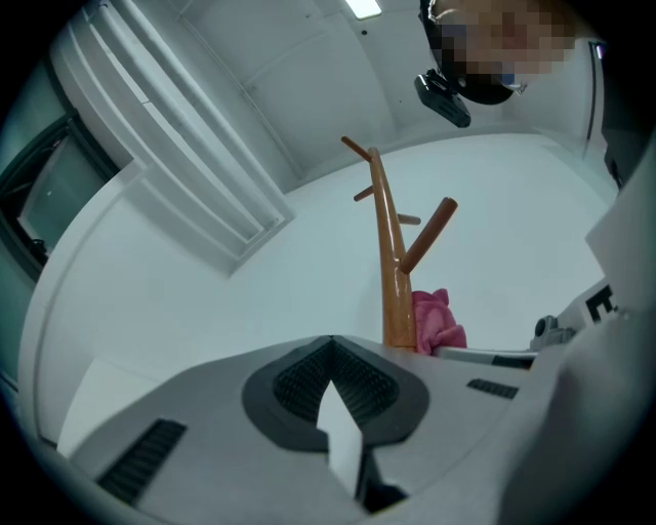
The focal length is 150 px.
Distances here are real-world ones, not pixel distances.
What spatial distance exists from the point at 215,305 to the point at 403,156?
1.630 meters

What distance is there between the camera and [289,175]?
1684 millimetres

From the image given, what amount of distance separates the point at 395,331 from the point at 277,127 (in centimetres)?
213.6

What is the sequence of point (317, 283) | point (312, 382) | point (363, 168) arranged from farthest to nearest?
point (363, 168) → point (317, 283) → point (312, 382)

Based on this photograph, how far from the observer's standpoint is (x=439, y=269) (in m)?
0.416

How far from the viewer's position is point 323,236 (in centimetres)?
76.0

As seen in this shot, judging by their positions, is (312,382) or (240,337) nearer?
(312,382)

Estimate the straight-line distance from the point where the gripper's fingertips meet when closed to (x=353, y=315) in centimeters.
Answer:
38.2

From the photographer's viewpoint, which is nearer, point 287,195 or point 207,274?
point 207,274

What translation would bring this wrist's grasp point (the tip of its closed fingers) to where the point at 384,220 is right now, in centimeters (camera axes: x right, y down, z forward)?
(6.3, -10.5, 7.6)

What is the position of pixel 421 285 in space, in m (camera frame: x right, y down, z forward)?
(0.275, 0.072, 0.417)

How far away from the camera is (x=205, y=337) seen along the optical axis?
762mm

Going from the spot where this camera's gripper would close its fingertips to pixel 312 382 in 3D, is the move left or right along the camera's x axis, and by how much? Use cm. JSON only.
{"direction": "left", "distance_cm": 1.9}

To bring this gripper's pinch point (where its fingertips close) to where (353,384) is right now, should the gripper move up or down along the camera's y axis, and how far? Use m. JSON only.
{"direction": "down", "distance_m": 0.022}

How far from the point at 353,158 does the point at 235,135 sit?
1.294 metres

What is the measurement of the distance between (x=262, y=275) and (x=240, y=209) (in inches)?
21.05

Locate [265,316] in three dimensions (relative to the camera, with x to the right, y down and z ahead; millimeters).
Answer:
(-280, 244, 637)

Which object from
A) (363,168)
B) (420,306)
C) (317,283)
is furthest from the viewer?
(363,168)

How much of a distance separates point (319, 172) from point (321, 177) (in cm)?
50.9

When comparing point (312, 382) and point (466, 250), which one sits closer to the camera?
point (312, 382)

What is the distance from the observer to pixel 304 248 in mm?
775

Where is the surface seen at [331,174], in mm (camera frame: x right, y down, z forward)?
(20, -733, 1204)

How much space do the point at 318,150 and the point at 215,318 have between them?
1.973m

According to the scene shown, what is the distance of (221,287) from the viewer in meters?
0.949

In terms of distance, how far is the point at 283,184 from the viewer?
62.42 inches

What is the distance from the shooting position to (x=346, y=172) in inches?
42.83

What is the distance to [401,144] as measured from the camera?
128.8 cm
